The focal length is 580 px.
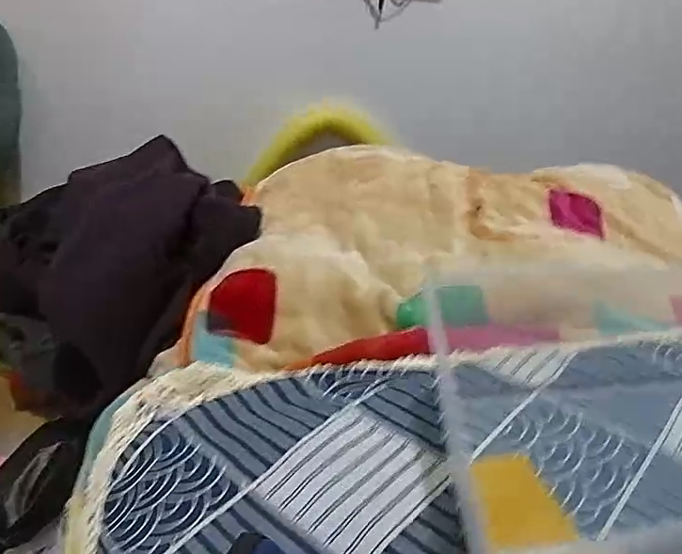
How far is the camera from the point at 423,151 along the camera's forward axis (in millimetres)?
1549

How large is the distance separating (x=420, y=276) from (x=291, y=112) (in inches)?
38.30

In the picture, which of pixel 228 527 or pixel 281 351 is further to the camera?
pixel 281 351

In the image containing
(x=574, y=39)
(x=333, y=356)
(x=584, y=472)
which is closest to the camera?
(x=584, y=472)

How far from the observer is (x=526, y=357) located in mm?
310

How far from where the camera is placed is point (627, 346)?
1.056ft

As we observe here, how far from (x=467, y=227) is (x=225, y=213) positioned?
0.300m

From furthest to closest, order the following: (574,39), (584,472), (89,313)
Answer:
(574,39), (89,313), (584,472)

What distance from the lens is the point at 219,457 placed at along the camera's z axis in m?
0.286

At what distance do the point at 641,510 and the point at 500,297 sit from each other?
0.123 m

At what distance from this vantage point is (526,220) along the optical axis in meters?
0.727

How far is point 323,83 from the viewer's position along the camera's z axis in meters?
1.461

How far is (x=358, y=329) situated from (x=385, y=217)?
0.587 feet

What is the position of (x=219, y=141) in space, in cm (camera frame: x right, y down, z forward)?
(-34.0, -36.8, 152.4)

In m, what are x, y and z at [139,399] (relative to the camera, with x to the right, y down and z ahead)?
(-0.133, 0.072, 0.354)

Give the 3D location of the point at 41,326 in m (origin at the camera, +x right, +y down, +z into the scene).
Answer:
(-0.409, 0.046, 0.705)

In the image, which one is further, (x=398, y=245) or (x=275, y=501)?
(x=398, y=245)

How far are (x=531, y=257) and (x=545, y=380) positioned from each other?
37.6cm

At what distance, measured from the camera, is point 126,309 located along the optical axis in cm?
60.2

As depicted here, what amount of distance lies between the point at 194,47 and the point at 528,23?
0.860m

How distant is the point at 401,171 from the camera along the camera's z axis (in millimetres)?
793

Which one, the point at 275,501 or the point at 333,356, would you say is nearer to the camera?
the point at 275,501

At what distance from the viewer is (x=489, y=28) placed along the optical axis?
1.387 metres
